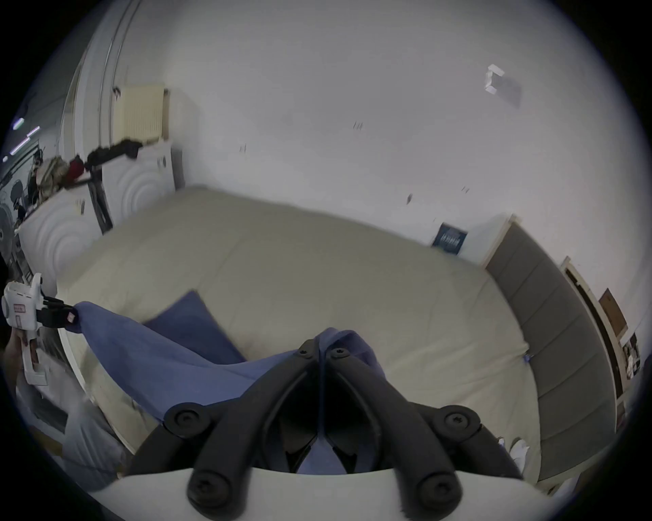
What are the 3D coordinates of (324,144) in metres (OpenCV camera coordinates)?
(-0.006, -0.582, 0.855)

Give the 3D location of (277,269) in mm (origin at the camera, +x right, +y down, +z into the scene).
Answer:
(-157, 28, 612)

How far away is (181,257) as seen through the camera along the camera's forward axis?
22.44 inches

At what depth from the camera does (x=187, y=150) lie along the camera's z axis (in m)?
1.030

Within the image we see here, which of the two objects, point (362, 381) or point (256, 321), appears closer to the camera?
point (362, 381)

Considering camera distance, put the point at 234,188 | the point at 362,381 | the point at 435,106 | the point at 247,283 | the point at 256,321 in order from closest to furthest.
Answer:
1. the point at 362,381
2. the point at 256,321
3. the point at 247,283
4. the point at 435,106
5. the point at 234,188

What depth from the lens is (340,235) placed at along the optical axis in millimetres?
849

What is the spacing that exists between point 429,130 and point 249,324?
1047 millimetres

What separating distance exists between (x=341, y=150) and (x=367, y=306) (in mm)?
749

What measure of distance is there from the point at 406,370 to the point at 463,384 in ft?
0.585

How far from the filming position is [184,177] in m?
1.170

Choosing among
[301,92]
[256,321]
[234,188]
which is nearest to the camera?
[256,321]

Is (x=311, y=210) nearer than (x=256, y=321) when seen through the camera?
No

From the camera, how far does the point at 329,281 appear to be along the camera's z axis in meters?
0.605

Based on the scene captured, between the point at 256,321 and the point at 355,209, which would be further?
the point at 355,209

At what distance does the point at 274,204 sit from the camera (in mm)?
1034

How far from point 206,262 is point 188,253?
0.104 meters

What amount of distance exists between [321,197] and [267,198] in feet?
1.134

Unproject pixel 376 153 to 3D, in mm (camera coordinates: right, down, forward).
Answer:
(243, -520, 818)

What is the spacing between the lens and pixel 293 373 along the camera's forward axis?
0.074 metres

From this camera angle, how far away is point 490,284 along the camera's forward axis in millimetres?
703

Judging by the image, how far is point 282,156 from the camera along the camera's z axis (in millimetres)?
940

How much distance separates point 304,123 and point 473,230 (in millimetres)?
1072
